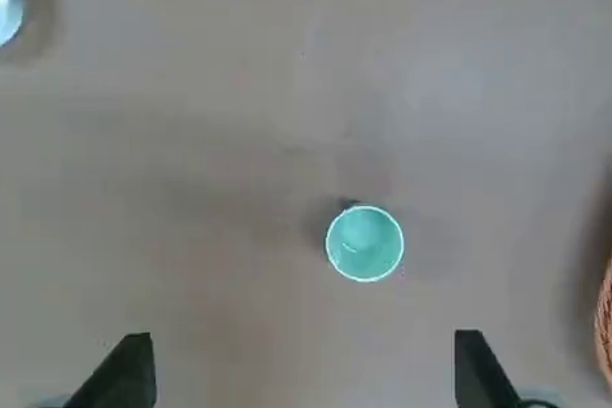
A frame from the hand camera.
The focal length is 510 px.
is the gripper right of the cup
Nope.
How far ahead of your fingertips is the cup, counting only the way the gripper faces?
41.9 centimetres.
